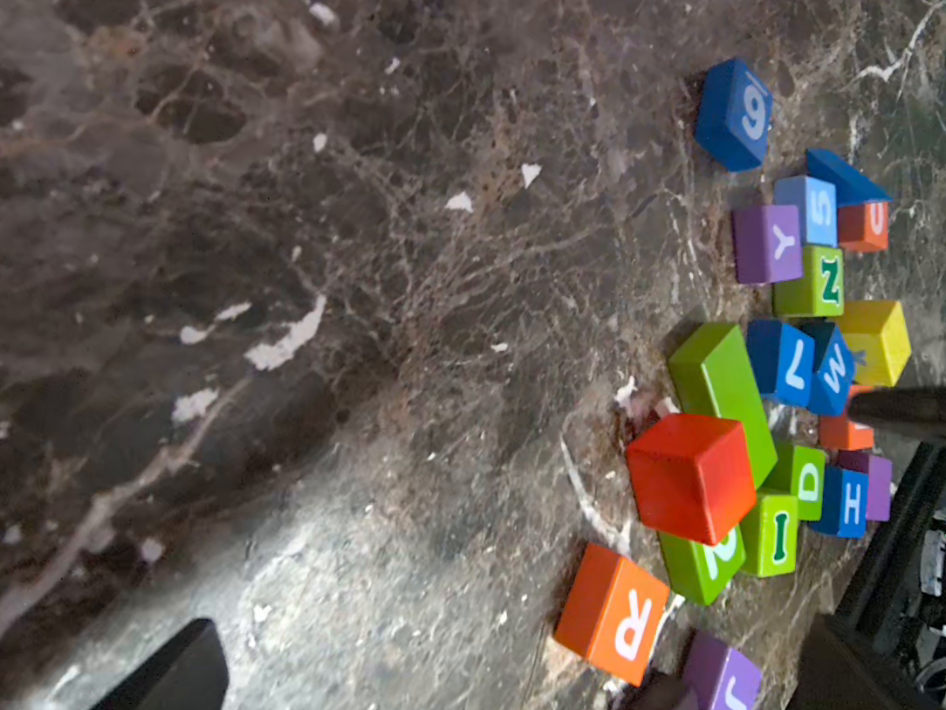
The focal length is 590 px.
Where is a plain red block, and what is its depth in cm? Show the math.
Position in the image: (689, 458)
Edge pixels: (635, 491), (750, 469)
Size in pixels = √((750 − 635)² + (491 − 469)²) = 117 px
Actual size ≈ 3.8 cm
Depth = focal length × actual size ÷ size in pixels = 590 × 3.8 ÷ 117 = 19.2 cm
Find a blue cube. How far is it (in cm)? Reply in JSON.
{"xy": [736, 109], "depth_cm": 22.5}
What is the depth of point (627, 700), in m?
0.20
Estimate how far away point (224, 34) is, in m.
0.13
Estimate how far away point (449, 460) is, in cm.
15.9
